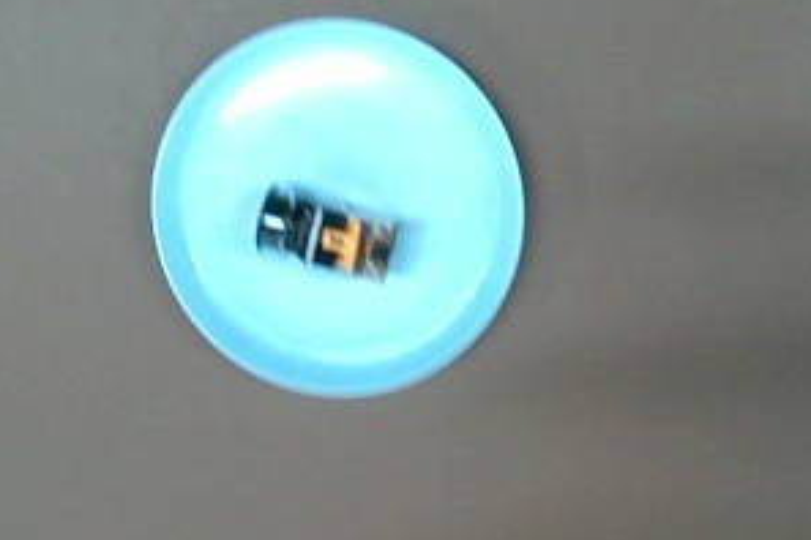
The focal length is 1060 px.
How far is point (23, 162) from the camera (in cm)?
54.2
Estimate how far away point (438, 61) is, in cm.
50.8
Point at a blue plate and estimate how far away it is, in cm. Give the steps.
Location: (342, 110)
Edges: (338, 20), (338, 394)
Size in the image = 394 − 20 = 374 px
Actual size ≈ 18.6 cm
Distance from the camera = focal length × actual size ÷ size in the image = 1060 × 18.6 ÷ 374 = 52.7 cm
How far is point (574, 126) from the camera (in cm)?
52.9
